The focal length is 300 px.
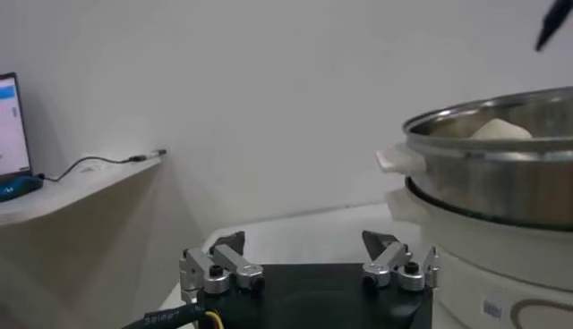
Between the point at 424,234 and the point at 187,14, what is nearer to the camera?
the point at 424,234

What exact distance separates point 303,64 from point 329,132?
6.27 inches

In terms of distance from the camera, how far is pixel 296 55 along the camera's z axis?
629mm

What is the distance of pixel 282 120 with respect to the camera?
0.668 meters

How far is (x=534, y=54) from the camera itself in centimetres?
58.5

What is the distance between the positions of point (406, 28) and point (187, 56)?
0.468 metres

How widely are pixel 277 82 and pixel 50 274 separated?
85.9cm

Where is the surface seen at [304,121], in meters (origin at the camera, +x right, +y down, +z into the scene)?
(0.035, -0.104, 0.664)

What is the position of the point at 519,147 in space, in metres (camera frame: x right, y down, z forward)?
(0.172, -0.015, 0.218)

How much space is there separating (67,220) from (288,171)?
0.622 meters

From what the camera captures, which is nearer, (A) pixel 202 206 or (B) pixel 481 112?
(B) pixel 481 112

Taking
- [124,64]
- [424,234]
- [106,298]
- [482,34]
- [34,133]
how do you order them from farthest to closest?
[106,298] → [34,133] → [124,64] → [482,34] → [424,234]

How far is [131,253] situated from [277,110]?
56.6 cm

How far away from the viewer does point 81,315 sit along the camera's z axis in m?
0.879

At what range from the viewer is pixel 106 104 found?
0.695m

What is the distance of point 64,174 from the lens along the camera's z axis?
655 mm

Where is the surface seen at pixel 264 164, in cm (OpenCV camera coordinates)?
(-5.9, -0.6, 70.1)

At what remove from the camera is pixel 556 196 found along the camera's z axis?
21.1 cm

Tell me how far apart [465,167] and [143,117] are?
676 millimetres

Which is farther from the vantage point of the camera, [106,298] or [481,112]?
[106,298]

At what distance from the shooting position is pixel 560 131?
0.398 m

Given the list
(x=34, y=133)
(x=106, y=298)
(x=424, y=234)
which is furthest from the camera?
(x=106, y=298)

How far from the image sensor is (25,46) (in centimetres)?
67.4
